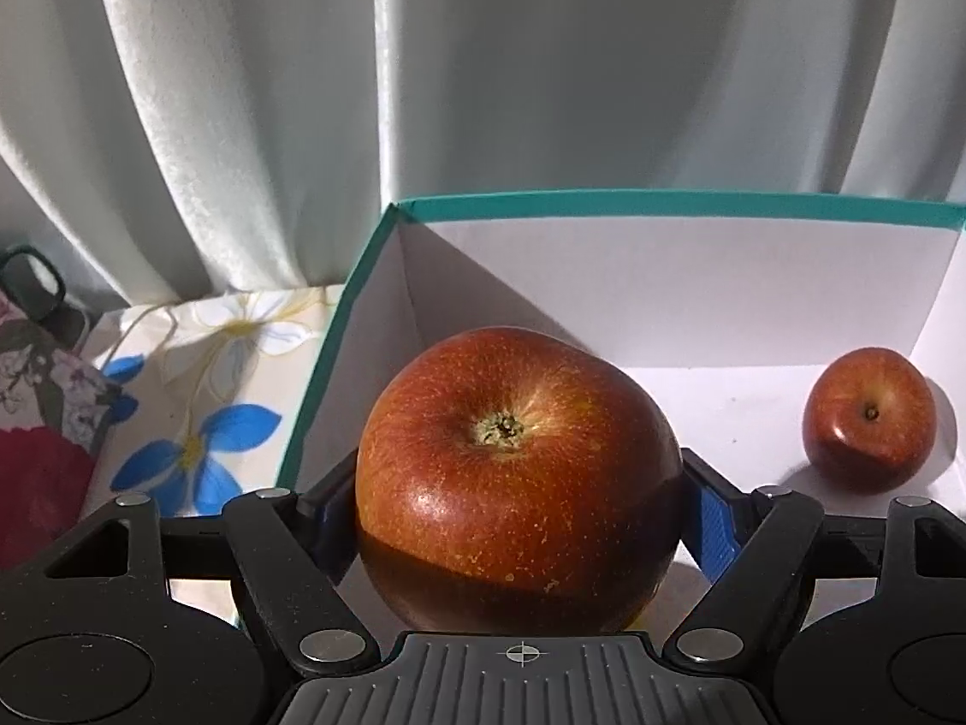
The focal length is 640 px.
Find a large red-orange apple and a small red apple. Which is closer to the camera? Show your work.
Large red-orange apple: pixel (516, 467), depth ≈ 10.2 cm
Small red apple: pixel (872, 410), depth ≈ 24.6 cm
Depths: 10.2 < 24.6
Closer to the camera: large red-orange apple
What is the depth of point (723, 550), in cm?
10.3
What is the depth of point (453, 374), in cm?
11.6
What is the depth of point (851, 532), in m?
0.085
